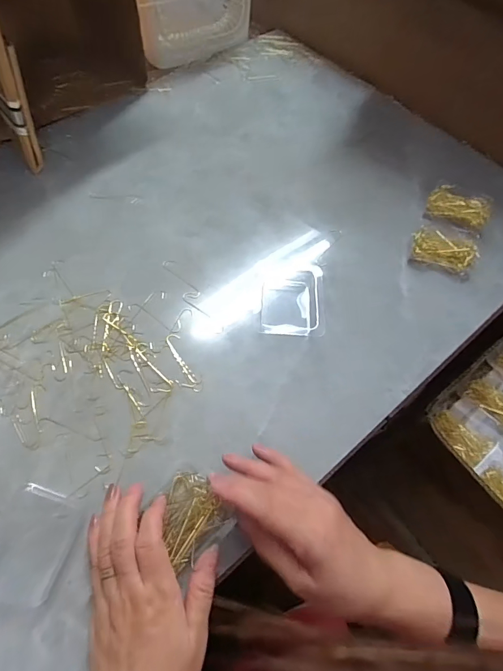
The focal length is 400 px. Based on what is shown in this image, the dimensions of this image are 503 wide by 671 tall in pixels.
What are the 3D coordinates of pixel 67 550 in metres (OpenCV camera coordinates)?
(-0.153, 0.177, 0.319)

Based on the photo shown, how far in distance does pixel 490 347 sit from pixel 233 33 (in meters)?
0.68

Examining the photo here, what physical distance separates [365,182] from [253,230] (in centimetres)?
18.1

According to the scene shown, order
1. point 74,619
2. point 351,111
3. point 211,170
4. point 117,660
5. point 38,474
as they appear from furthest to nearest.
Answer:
point 351,111 > point 211,170 > point 38,474 > point 74,619 > point 117,660

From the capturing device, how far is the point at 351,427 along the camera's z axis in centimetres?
38.9

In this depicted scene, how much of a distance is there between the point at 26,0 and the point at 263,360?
2.653 feet

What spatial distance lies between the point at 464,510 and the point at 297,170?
48.6 centimetres

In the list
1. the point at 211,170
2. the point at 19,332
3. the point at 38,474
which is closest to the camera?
the point at 38,474

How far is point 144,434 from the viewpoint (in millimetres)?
368

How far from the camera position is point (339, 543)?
28.3 centimetres

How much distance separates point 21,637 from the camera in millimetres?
291

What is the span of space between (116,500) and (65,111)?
0.58 metres

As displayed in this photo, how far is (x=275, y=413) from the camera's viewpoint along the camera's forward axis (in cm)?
38.6

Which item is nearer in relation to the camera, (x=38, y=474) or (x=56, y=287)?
(x=38, y=474)

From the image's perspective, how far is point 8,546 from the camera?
12.53 inches

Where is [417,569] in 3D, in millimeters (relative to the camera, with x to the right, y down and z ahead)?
(127, 181, 316)

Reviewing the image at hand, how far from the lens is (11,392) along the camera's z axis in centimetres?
37.8

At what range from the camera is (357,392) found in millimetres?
406

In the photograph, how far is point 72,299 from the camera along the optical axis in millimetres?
433

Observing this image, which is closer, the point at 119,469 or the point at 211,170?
the point at 119,469

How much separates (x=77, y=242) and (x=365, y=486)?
636mm

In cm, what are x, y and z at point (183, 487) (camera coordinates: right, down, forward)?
(-5.9, 12.9, 33.6)
